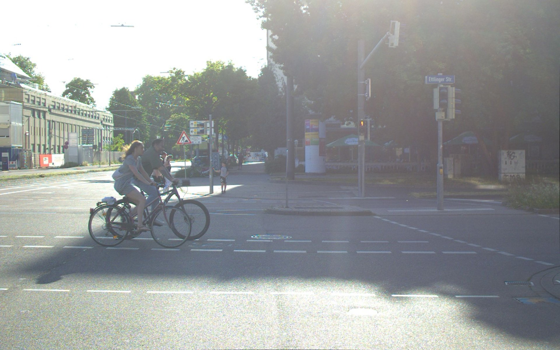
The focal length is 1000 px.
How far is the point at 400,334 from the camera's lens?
30.1 feet

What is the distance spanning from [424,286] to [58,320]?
16.0 ft

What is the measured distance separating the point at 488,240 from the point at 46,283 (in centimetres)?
937

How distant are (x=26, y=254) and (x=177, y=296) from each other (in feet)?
15.6

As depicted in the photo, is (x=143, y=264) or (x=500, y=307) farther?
(x=143, y=264)

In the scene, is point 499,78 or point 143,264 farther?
point 499,78

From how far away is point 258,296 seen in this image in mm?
11360

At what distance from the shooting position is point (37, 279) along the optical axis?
40.6 feet

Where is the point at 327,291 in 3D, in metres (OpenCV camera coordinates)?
(0.59, 1.41, 11.81)

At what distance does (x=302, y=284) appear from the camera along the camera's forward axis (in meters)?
12.5

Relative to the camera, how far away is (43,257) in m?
14.8

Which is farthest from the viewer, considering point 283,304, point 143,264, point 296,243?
point 296,243

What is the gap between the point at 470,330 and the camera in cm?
941

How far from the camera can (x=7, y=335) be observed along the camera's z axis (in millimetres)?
8569

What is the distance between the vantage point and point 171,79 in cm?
7877

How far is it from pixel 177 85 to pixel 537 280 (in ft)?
220

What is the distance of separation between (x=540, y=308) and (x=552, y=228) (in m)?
10.4

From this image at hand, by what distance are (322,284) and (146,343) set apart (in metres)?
4.32

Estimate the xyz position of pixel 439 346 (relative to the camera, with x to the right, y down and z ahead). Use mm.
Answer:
(1396, 1499, 8628)

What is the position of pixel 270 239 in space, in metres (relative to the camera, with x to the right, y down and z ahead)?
(-0.14, 1.26, 18.58)

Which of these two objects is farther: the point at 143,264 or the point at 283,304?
the point at 143,264

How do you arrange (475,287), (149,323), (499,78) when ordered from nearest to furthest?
(149,323) → (475,287) → (499,78)

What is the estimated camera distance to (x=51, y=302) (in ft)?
34.5
